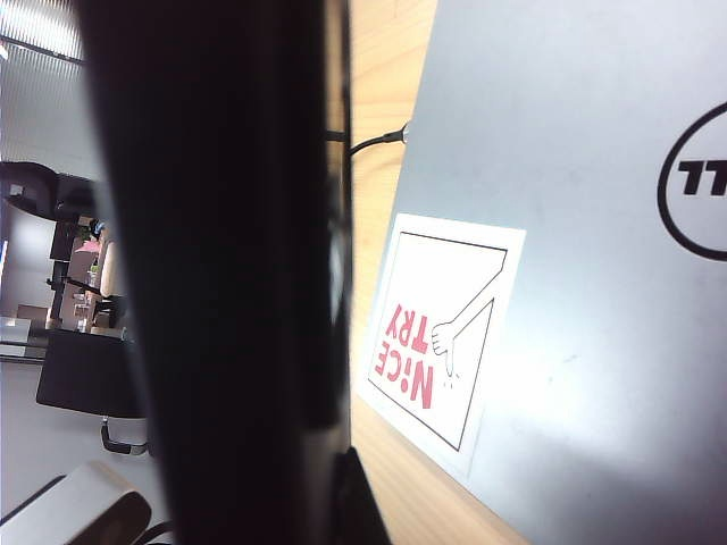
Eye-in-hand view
Between the point at [42, 302] and the point at [17, 147], the one closer to the camera is the point at [17, 147].
The point at [35, 100] appears at a camera distance of 13.6 feet.
The z-distance from the camera to the point at [384, 24] is 1.2 feet.
The distance between the lens and the point at [459, 110] is 0.7 feet.
The point at [42, 302] and the point at [384, 24] are 19.0 feet apart.
Between the point at [52, 35] and the point at [17, 147], the distance is 3.1 feet.
Of the point at [575, 81] and the point at [52, 35], the one farther from the camera is the point at [52, 35].
